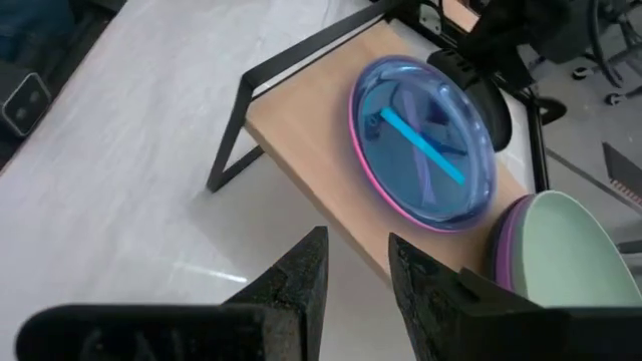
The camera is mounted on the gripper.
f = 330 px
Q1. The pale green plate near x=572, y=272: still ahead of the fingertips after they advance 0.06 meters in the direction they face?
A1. Yes

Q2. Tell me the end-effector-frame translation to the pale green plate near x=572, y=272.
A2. Right: 8.3 inches, down: 4.8 inches, forward: 5.7 inches

